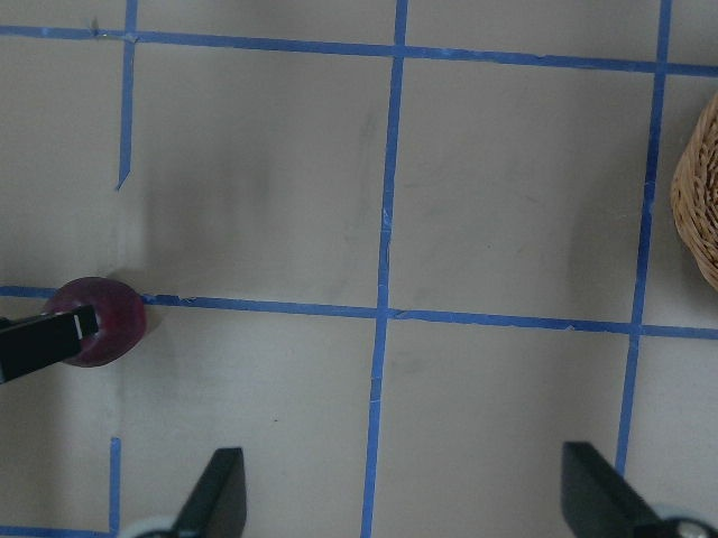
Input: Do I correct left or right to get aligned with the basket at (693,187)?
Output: right
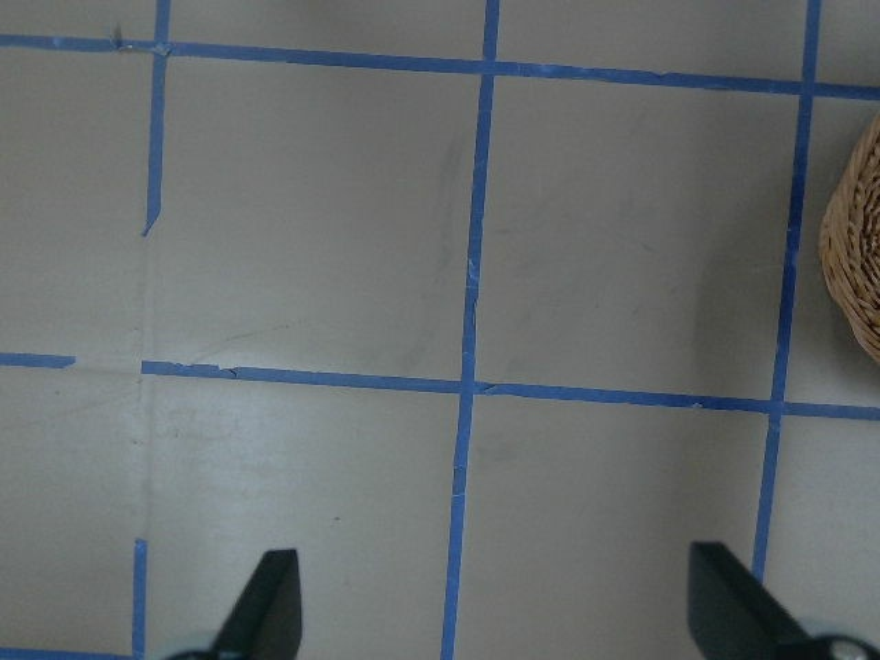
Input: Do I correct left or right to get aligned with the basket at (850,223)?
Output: right
